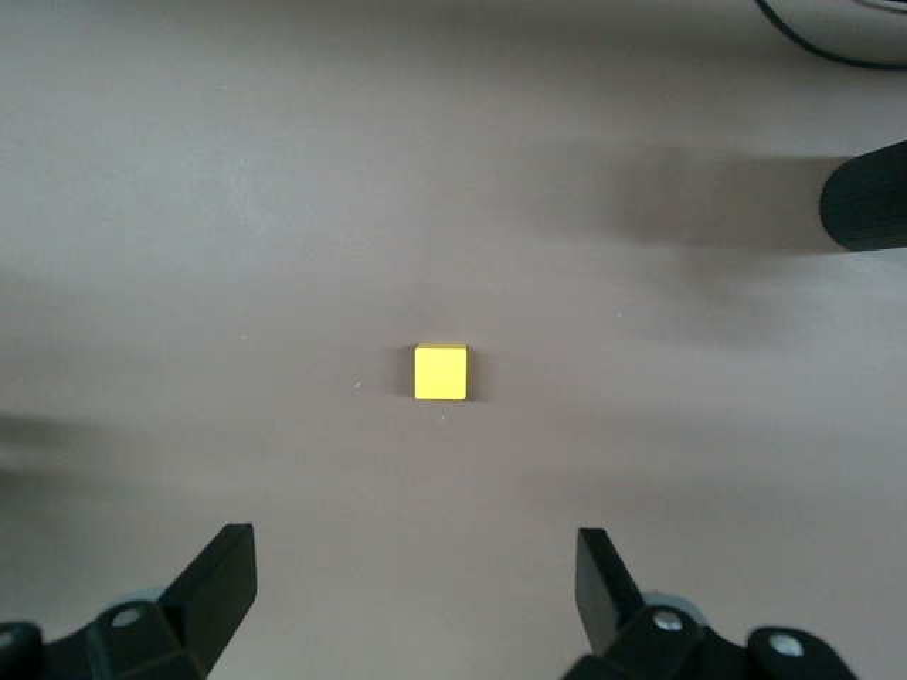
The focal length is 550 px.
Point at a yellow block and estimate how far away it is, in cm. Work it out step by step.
Location: (440, 361)
Opposite edges: (440, 344), (440, 398)
Size in pixels = 398 − 344 = 54 px
Real size ≈ 5.2 cm
Depth = focal length × real size ÷ size in pixels = 550 × 5.2 ÷ 54 = 53.0 cm
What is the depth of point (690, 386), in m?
0.576
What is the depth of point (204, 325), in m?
0.579
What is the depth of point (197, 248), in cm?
57.0
